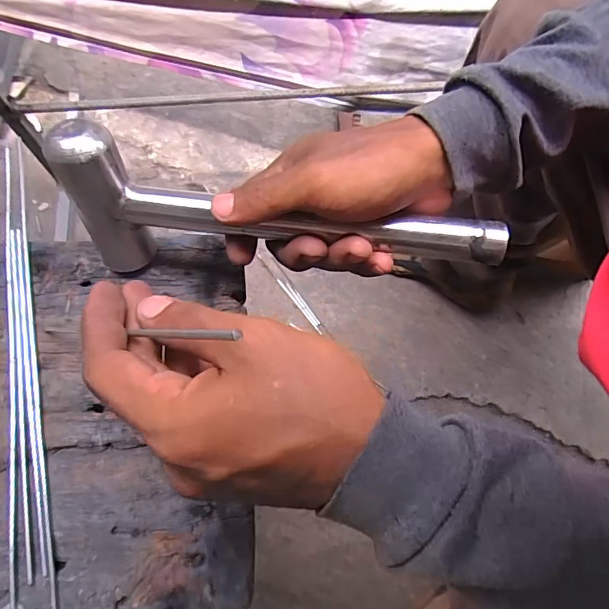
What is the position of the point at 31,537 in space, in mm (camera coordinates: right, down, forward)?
(-160, 137, 269)

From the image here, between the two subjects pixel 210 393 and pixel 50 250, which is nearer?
pixel 210 393

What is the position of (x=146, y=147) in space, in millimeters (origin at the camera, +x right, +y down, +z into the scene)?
(-283, -279, 817)

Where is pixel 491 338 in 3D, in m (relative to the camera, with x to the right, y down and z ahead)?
(0.300, 0.055, 0.735)

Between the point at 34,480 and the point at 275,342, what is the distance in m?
0.207

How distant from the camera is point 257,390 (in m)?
0.165

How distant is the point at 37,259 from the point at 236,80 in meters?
0.492

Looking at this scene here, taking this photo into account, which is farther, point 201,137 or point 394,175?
point 201,137

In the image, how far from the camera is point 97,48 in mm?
707

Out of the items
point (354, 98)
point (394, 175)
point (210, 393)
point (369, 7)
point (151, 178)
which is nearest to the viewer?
point (210, 393)

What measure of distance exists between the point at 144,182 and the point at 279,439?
2.506ft

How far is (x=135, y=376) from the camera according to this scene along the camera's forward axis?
0.174m

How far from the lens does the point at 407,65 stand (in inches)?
25.28

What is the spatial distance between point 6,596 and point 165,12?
69.5 cm

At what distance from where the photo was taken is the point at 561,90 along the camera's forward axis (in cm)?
23.1

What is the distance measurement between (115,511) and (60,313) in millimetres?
136

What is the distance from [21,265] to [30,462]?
134 mm

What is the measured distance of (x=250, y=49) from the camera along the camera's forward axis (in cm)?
65.9

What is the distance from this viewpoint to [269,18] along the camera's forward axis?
24.57 inches

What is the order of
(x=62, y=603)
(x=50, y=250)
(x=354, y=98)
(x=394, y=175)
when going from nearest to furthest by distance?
1. (x=394, y=175)
2. (x=62, y=603)
3. (x=50, y=250)
4. (x=354, y=98)

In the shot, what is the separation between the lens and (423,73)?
65.0 cm

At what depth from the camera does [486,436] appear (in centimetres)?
16.8
